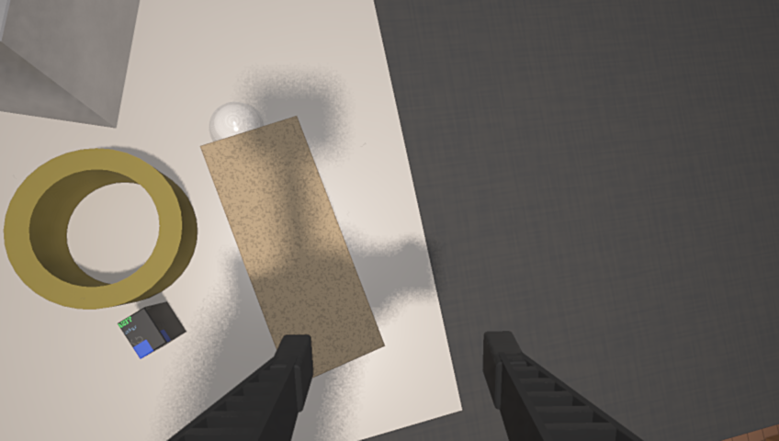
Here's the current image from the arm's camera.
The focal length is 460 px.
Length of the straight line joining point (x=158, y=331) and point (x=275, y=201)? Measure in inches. Roughly 4.4 inches.
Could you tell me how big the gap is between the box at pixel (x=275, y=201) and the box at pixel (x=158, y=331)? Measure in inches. Roughly 2.5 inches.
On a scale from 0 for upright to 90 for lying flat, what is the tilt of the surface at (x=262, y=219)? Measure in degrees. Roughly 90 deg.
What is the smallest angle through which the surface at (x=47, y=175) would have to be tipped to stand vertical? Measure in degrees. Roughly 90 deg.
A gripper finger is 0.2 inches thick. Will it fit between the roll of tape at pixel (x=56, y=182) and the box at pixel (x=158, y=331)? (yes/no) Yes.
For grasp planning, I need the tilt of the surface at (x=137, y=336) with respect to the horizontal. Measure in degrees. Roughly 0 deg.
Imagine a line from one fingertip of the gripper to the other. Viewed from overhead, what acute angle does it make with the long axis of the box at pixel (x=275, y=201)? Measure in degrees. Roughly 69 deg.
